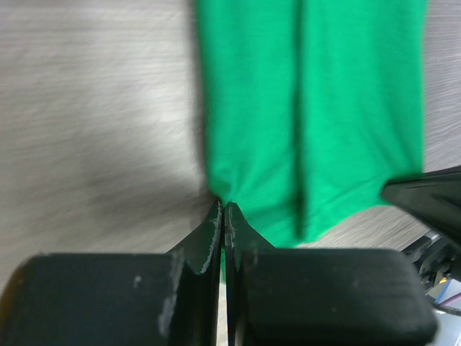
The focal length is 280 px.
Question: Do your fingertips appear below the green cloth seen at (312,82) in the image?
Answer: yes

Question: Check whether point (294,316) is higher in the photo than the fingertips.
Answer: no

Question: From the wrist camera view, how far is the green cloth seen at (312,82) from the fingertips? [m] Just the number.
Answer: 0.086

